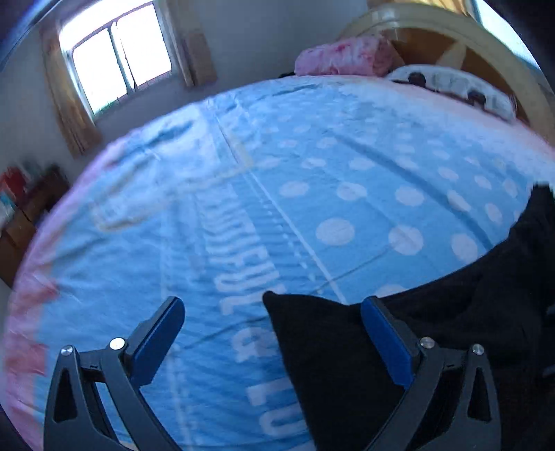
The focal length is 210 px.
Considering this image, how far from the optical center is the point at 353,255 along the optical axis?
0.15 meters

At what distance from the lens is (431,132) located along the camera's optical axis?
10.17 inches

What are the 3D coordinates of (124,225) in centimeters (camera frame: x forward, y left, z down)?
(24.8, 20.6, -1.5)

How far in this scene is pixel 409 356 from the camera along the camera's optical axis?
0.173ft

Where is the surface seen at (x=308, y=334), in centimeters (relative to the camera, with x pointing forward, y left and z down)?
(9.6, -1.8, 4.8)

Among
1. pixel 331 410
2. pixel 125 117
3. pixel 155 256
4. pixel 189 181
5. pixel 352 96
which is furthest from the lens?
pixel 125 117

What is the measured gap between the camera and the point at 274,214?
0.20 m

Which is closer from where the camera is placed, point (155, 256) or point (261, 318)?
point (261, 318)

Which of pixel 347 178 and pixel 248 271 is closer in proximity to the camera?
pixel 248 271

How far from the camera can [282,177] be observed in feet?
0.78

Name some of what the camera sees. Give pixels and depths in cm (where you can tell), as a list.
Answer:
- pants (312, 340): 9.3 cm
- pink pillow (343, 57)
- wooden headboard (451, 45)

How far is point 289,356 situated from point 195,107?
3.575 ft

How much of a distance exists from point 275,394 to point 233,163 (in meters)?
0.28

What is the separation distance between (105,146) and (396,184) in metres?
2.35

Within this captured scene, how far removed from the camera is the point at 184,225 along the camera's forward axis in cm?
21.6

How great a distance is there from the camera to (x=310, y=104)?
42.0 cm

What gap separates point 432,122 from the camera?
0.29 m

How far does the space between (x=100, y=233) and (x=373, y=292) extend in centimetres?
35.6
